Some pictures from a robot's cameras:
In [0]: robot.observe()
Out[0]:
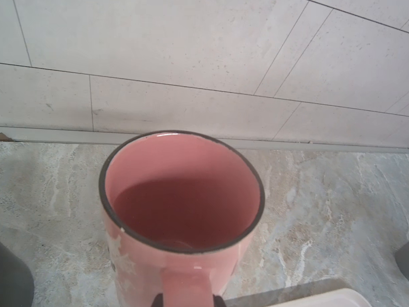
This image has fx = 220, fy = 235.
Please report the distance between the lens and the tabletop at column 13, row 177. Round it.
It's 23 centimetres away.
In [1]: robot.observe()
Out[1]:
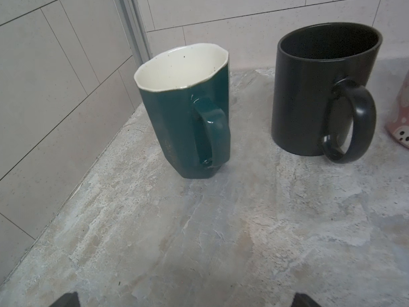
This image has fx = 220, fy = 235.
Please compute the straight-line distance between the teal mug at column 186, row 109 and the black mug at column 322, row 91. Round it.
The distance is about 12 centimetres.
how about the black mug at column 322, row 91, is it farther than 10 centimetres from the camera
yes
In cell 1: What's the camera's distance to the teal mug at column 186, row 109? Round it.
The depth is 18 centimetres.
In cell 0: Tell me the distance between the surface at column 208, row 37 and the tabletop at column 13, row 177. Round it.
Close to 27 centimetres.
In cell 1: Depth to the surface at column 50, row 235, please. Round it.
It's about 23 centimetres away.
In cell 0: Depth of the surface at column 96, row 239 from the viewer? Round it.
Its depth is about 23 centimetres.
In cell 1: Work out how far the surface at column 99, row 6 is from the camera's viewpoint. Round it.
About 39 centimetres from the camera.
